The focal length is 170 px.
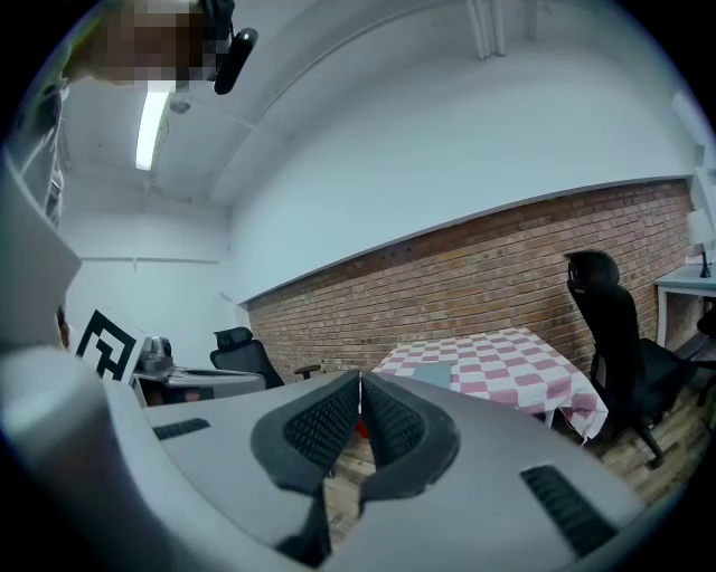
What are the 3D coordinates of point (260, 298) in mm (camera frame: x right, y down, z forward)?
(-1352, 175, 2105)

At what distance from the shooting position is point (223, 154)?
1475 millimetres

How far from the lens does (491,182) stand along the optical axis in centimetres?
69.8

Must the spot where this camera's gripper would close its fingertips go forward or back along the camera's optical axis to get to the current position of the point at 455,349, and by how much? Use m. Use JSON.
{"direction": "forward", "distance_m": 0.671}

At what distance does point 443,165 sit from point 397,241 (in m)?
0.55

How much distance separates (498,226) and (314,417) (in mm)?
1183

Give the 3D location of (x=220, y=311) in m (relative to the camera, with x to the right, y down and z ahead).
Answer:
(-2.066, 0.375, 2.098)

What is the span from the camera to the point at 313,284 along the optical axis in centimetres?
155.0

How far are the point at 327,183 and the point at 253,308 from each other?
2.00m

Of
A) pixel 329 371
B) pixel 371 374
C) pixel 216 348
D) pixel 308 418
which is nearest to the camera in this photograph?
pixel 308 418

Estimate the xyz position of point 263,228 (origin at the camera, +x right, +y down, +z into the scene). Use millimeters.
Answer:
(-1139, -684, 1793)

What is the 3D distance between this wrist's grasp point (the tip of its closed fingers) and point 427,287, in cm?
102.9

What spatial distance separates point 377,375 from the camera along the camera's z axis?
0.10m

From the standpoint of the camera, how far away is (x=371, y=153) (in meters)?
1.06

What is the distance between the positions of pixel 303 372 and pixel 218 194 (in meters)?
2.97

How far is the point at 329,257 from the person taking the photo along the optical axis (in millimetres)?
1270

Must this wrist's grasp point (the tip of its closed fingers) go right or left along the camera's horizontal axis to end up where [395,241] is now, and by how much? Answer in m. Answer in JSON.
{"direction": "right", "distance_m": 0.233}

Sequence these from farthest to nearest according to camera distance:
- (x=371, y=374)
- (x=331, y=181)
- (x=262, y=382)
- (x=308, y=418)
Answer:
1. (x=331, y=181)
2. (x=262, y=382)
3. (x=371, y=374)
4. (x=308, y=418)

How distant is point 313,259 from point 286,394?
1.36m

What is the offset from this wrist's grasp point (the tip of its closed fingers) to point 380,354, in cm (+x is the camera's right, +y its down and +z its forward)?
(16.6, 46.1, 109.9)

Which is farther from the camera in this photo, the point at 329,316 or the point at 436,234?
the point at 329,316

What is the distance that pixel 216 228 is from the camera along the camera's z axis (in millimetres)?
2245

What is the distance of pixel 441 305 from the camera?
991 millimetres

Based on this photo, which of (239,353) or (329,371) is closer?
(239,353)

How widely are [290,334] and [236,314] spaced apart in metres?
1.21

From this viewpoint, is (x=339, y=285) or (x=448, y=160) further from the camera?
(x=339, y=285)

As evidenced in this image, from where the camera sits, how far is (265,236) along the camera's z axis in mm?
1763
